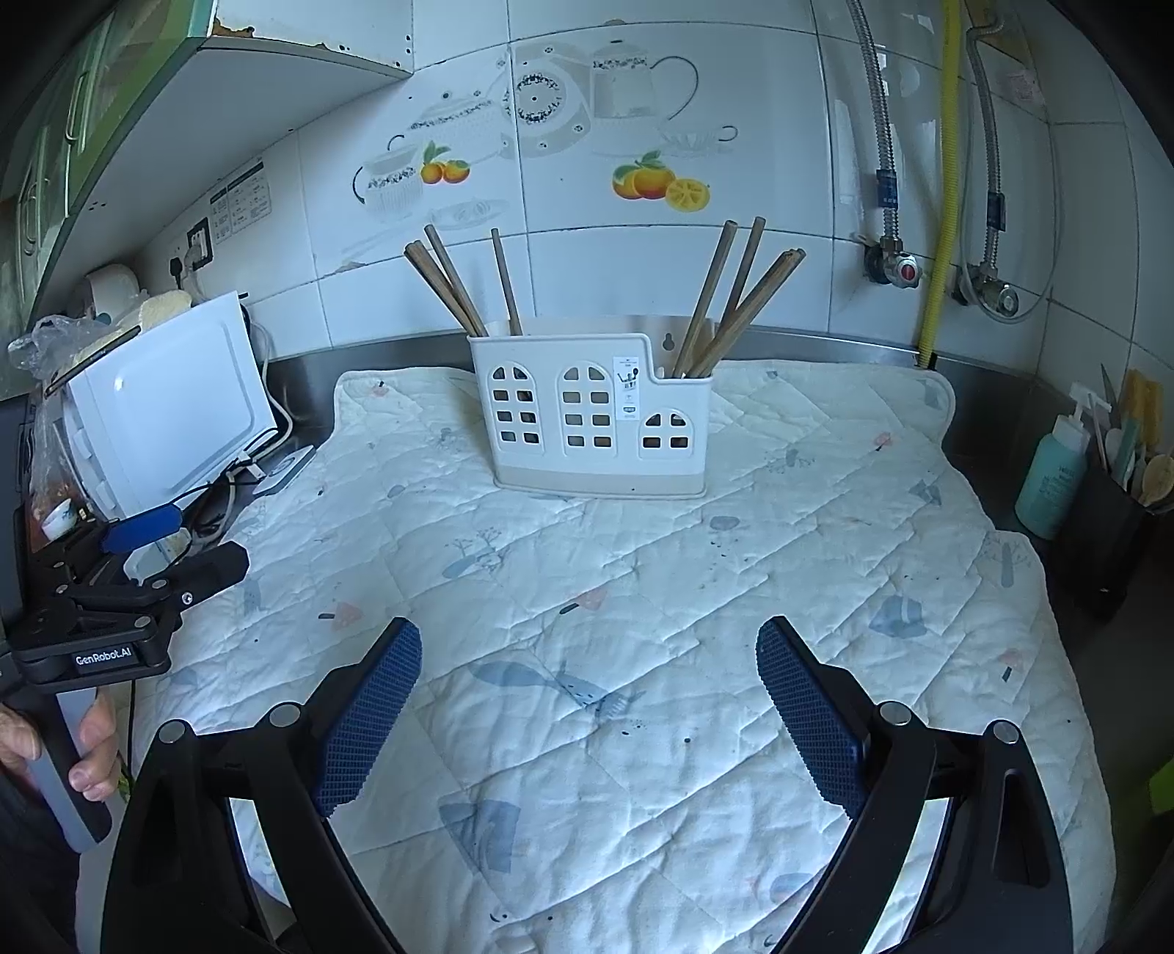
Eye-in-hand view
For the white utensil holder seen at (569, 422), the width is 19 cm.
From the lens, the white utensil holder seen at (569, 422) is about 36 cm away.
